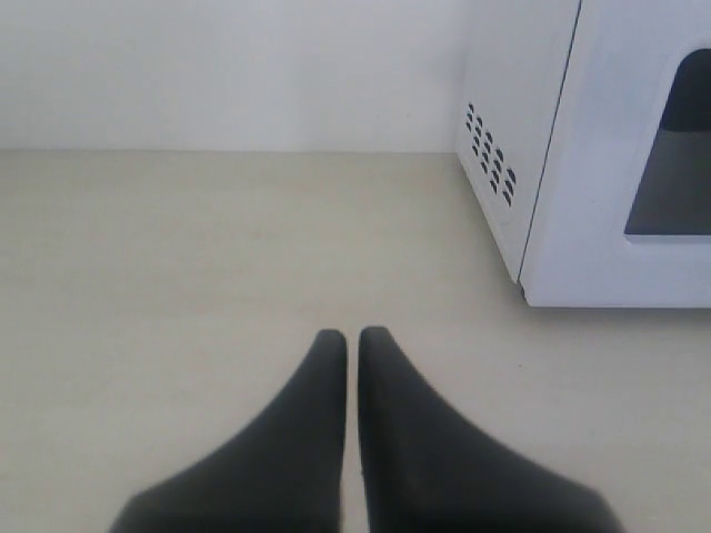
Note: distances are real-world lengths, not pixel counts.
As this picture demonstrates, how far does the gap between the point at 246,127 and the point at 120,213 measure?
0.178 m

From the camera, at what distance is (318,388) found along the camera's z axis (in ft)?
0.289

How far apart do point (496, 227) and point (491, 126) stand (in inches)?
3.61

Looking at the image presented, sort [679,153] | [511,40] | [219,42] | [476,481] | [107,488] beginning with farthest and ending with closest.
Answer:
[219,42] → [511,40] → [679,153] → [107,488] → [476,481]

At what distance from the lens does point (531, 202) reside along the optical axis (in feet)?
1.271

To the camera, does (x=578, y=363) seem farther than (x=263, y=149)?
No

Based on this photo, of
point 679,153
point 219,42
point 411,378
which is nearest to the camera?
point 411,378

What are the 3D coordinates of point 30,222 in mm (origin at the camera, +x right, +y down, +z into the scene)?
(-300, -18, 513)

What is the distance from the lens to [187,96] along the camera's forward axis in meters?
0.610

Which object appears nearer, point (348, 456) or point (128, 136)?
point (348, 456)

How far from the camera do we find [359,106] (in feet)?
2.016

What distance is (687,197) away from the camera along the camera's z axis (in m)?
0.374

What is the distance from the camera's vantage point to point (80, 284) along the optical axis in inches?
17.09

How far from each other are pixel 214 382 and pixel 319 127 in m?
0.361

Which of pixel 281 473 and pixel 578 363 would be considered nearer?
pixel 281 473

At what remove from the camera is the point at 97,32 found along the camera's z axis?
57.2 cm

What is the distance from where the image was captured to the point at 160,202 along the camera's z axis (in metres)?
0.545

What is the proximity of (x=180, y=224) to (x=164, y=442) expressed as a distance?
0.798 ft

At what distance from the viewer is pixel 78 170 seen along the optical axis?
0.606 meters

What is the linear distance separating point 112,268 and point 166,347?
11.5 cm

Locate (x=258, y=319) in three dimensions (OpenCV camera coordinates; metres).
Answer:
(-0.070, 0.057, 0.401)

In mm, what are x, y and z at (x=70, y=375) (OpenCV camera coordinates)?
(-181, 86, 354)

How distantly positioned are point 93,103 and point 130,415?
41.9cm
